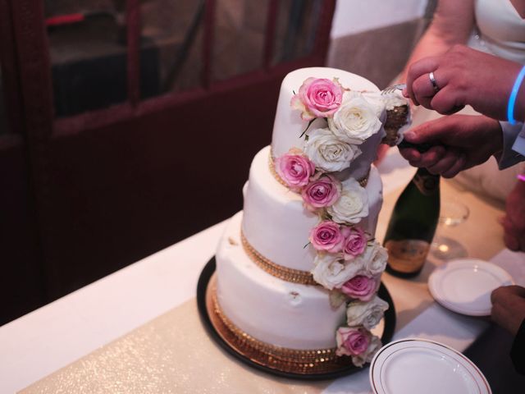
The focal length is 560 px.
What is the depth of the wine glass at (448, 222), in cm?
158.3
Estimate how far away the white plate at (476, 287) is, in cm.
137.4
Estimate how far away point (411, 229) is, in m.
1.391
